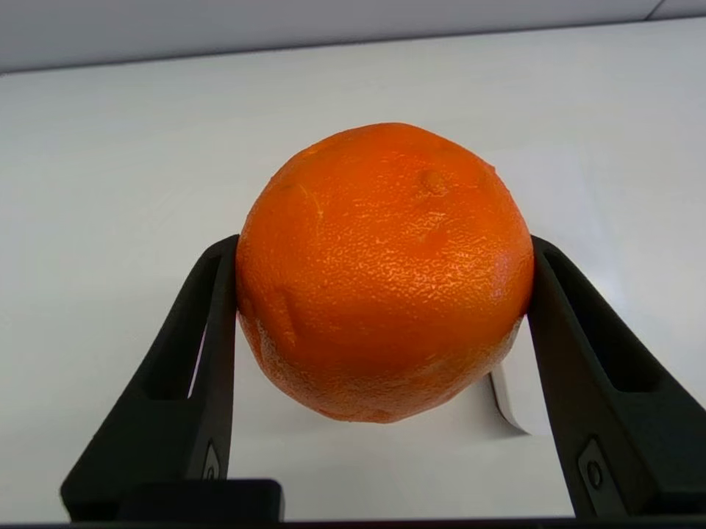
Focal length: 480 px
1. The point at <546, 218> or the point at <280, 273>, which one's closer?
the point at <280, 273>
2. Tell me if the point at <594, 372> is beyond 50 mm from the camera. Return a boolean.
true
3. what is distance of the point at <195, 448> to the camera
about 71 mm
4. camera to the point at <238, 153> distance pls
about 249 mm
5. Can you tell how far the point at <564, 353> is from the camera?
about 93 mm
6. Work out how far the point at <318, 418> is from the camera's viewpoint.
about 217 mm
7. How far apart are the point at <238, 153> and the point at <195, 448> in real space, point to point?
about 202 mm
